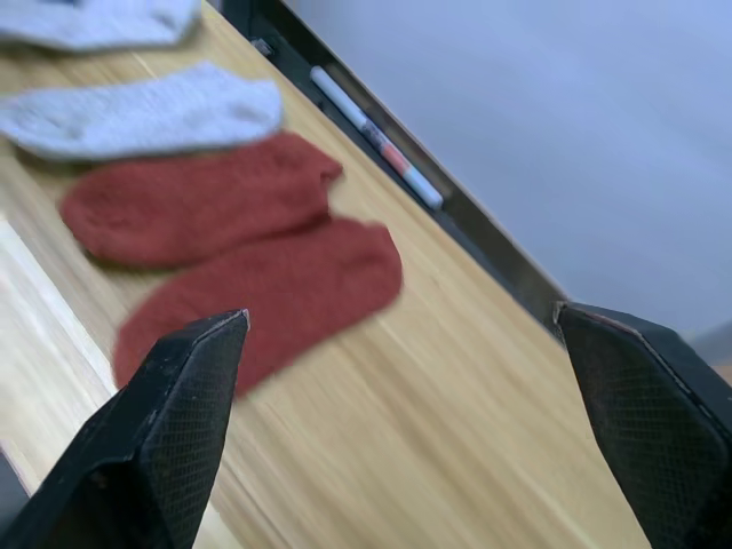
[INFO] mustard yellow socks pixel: Mustard yellow socks not found.
[INFO] depth at pixel (583, 335) (centimetres): 9.1
[INFO] pixel (411, 488) camera range (centimetres): 24.6
[INFO] Distance (the red socks near (251, 246), pixel (539, 483)) (centimetres): 23.5
